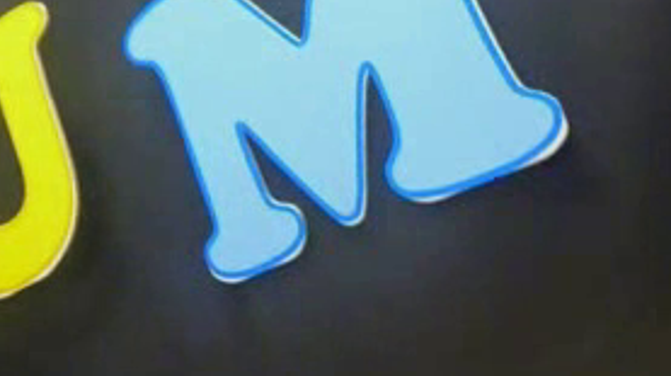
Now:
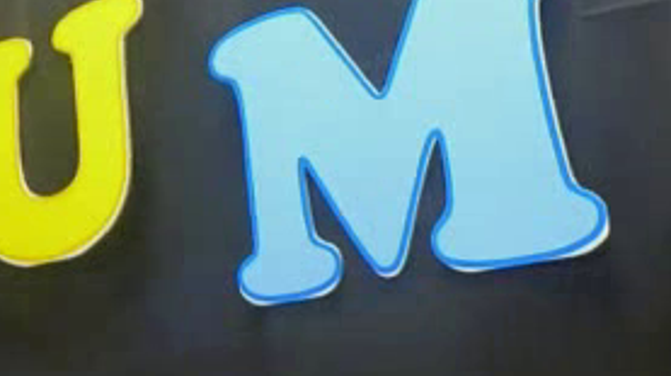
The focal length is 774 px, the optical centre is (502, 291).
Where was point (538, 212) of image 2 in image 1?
[490, 124]
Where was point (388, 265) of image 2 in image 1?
[350, 212]
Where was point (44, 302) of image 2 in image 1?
[29, 328]
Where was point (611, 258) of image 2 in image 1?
[578, 156]
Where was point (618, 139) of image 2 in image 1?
[557, 32]
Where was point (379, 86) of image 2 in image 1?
[298, 32]
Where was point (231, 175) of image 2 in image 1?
[175, 158]
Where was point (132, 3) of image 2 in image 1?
[36, 12]
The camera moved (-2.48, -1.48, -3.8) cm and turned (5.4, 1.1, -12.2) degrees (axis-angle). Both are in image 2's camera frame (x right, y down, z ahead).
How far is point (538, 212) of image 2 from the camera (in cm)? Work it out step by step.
In image 1: (490, 124)
Lens distortion: too large to triangulate
Depth ≈ 63.4 cm
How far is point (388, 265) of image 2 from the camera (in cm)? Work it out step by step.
In image 1: (350, 212)
Lens distortion: too large to triangulate
Depth ≈ 67.2 cm
